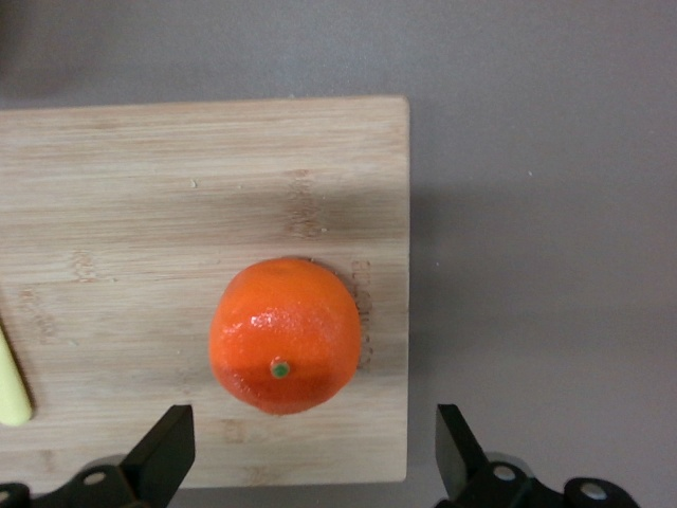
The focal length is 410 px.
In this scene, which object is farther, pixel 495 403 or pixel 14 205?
pixel 495 403

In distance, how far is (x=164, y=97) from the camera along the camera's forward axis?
21.1 centimetres

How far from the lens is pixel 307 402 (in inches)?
7.45

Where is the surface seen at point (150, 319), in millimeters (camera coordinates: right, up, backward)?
(-109, -35, -232)

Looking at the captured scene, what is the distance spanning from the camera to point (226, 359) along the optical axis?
18.0 cm

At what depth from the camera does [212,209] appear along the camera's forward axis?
0.701 feet

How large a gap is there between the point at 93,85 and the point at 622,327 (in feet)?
1.084

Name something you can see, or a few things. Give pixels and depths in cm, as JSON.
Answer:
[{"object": "board", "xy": [159, 211], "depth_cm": 21.4}]

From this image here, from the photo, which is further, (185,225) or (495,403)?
(495,403)

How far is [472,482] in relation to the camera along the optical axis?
4.04 inches

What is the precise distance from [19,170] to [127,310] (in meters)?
0.089

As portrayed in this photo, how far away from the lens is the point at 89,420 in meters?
0.253

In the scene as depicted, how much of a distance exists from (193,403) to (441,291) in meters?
0.165

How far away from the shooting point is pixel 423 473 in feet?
0.919

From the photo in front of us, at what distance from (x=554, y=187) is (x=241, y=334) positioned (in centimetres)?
18.3

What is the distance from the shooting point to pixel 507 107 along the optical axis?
21.3cm

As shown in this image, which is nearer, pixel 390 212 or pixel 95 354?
pixel 390 212

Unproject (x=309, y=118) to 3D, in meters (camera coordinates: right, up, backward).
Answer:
(-0.016, 0.069, -0.202)
